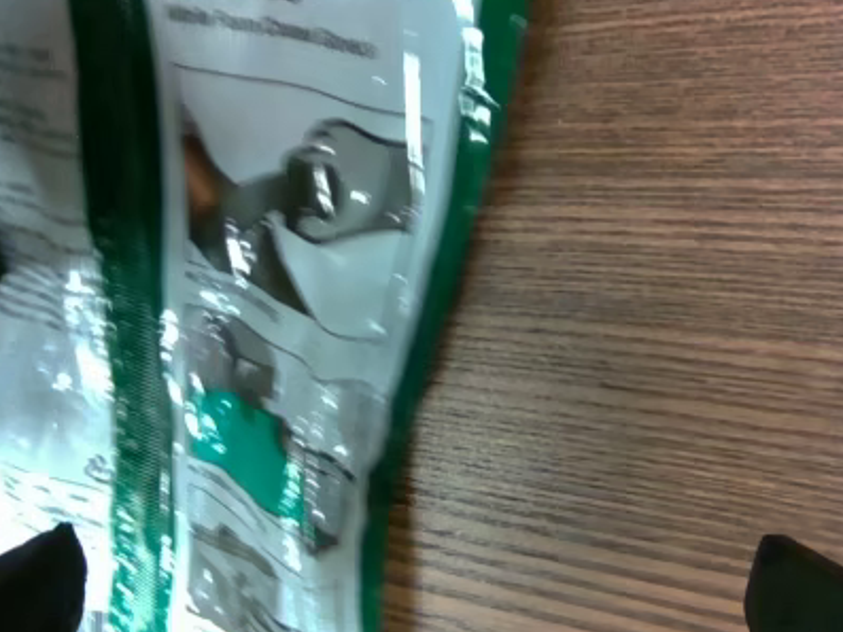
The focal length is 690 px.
Compared with the fingertips, the green packet at column 217, row 96 sits off to the side by 0.036 metres to the left.
Projected onto the approach axis, the distance from the fingertips to the green packet at column 217, row 96 comes to 0.056 metres.
